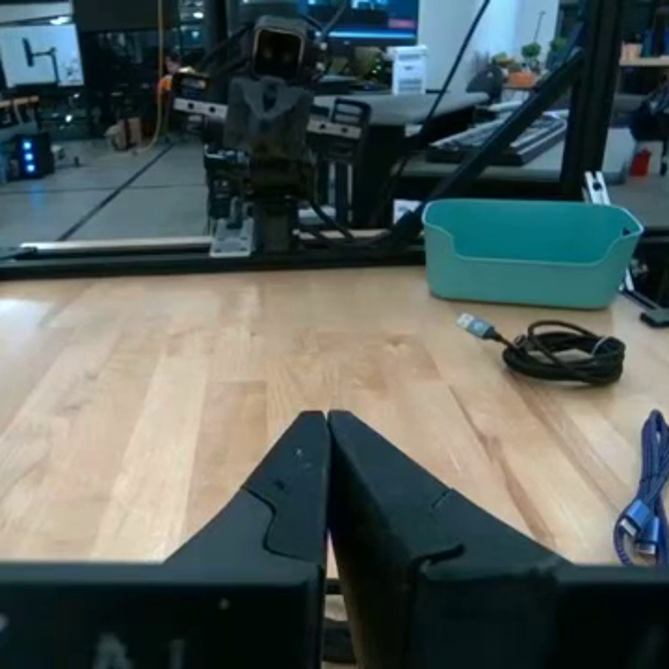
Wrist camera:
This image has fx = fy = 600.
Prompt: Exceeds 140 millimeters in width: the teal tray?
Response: yes

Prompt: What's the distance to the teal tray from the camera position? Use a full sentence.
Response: In camera coordinates, the teal tray has a depth of 589 millimeters.

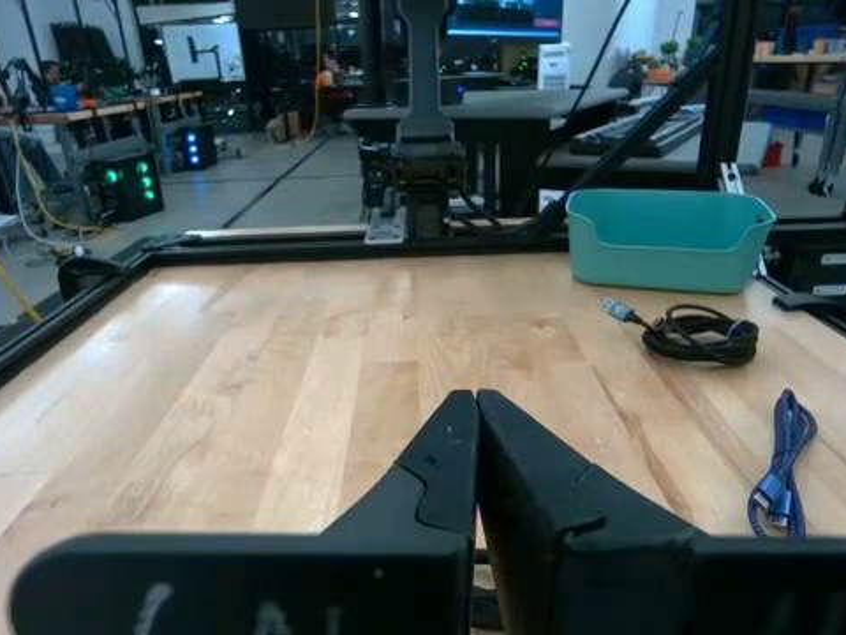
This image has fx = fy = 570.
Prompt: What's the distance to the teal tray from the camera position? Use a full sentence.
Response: In camera coordinates, the teal tray has a depth of 574 millimeters.

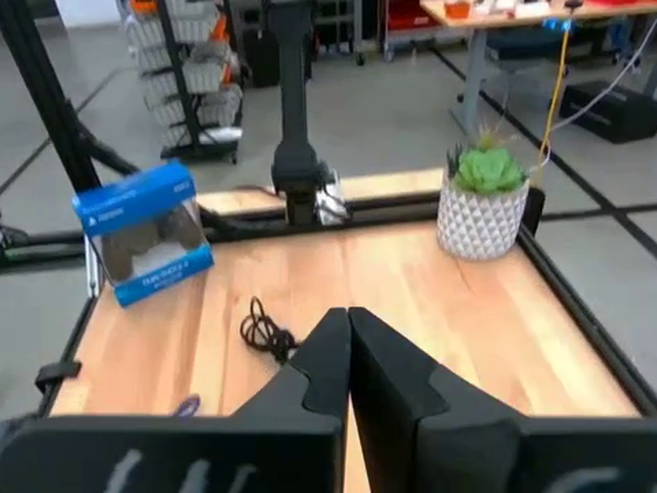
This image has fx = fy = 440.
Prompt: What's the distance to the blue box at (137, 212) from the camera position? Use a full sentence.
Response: In camera coordinates, the blue box at (137, 212) has a depth of 635 millimeters.

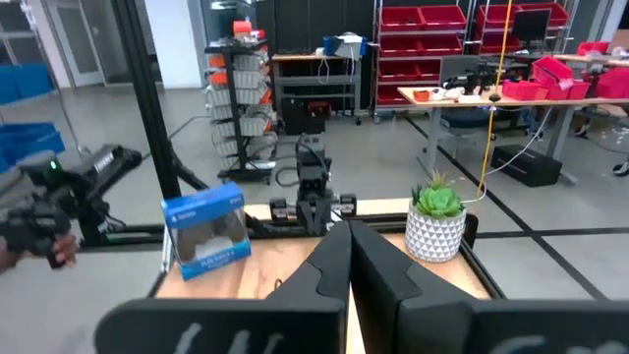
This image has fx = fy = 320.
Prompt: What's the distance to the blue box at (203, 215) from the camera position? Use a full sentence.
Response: In camera coordinates, the blue box at (203, 215) has a depth of 679 millimeters.

